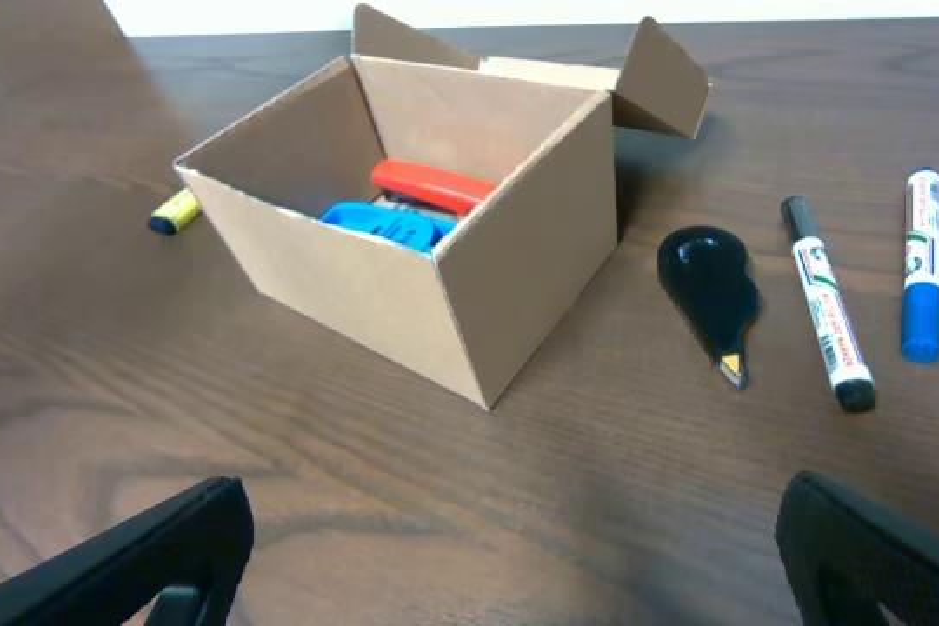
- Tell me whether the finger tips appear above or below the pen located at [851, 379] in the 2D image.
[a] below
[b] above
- a
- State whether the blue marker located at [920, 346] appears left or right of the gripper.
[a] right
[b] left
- a
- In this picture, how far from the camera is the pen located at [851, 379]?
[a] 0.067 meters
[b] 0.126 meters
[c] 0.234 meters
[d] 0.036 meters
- c
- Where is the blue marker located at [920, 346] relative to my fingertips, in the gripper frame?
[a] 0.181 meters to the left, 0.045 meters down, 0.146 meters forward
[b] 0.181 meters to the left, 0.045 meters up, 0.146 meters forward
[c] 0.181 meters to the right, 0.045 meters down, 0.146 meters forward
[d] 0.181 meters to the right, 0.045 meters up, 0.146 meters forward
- c
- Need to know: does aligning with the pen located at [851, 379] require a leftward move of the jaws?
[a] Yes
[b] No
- b
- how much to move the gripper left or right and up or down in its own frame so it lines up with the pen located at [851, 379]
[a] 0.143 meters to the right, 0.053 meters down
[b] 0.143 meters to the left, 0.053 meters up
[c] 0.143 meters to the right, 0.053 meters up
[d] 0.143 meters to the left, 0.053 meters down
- a
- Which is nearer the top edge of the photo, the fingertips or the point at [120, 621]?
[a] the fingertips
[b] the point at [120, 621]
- a
